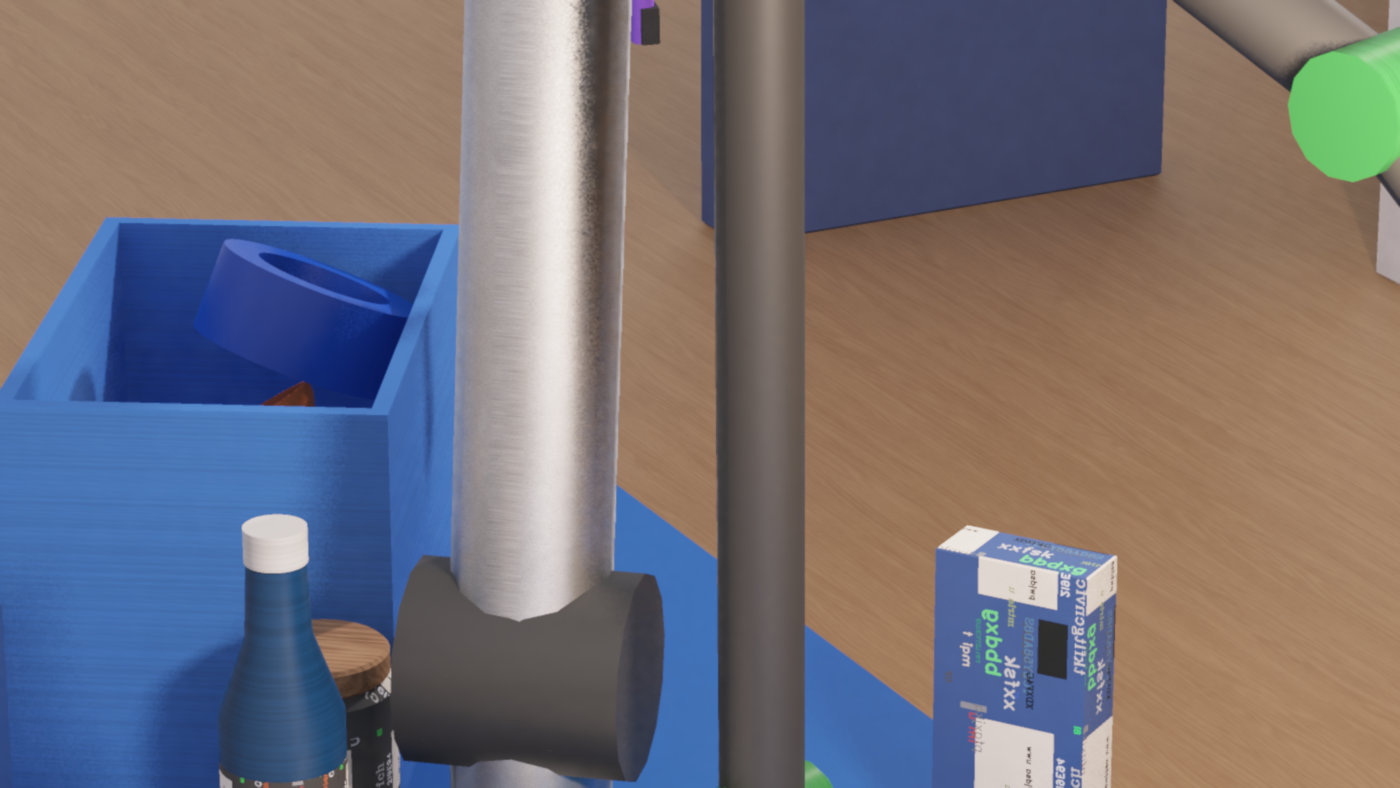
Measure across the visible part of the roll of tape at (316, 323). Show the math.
True size ≈ 10.6 cm
Endpoints: (209, 283), (393, 352)
Size in the image = sqrt((393 - 209)^2 + (352 - 283)^2) = 197 px
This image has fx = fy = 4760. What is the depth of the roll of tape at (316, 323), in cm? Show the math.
Distance = focal length * true size / size in the image = 4760 * 10.6 / 197 = 256.1 cm
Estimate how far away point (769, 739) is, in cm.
217.0
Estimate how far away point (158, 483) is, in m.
2.387
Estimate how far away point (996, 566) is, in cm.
232.0
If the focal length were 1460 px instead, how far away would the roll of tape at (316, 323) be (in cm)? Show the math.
Distance = focal length * true size / size in the image = 1460 * 10.6 / 197 = 78.6 cm
